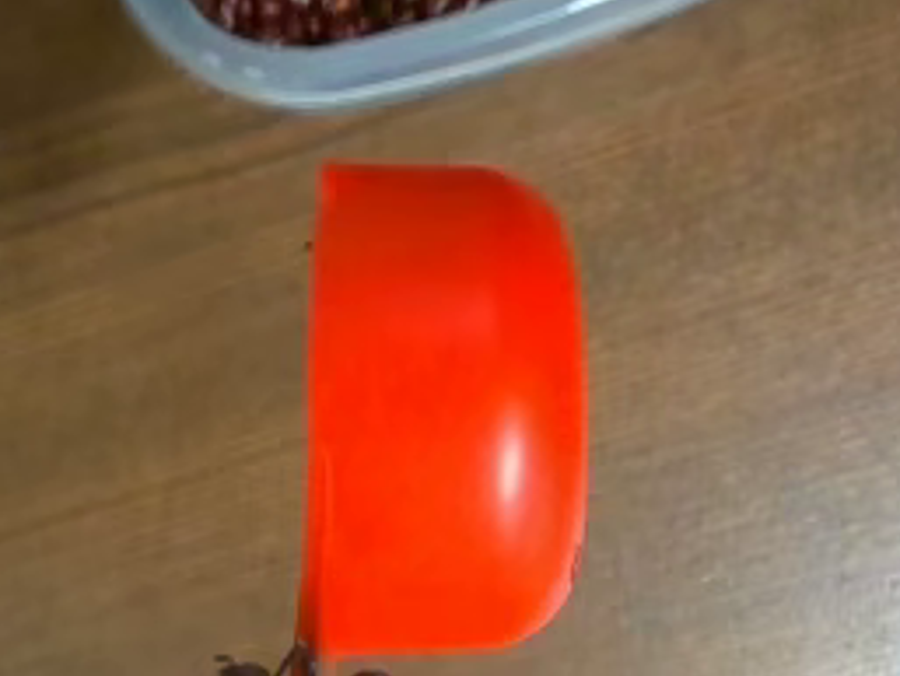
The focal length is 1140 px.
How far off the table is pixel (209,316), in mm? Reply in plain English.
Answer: It's 0 millimeters up.
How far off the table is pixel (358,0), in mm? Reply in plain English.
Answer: It's 51 millimeters up.
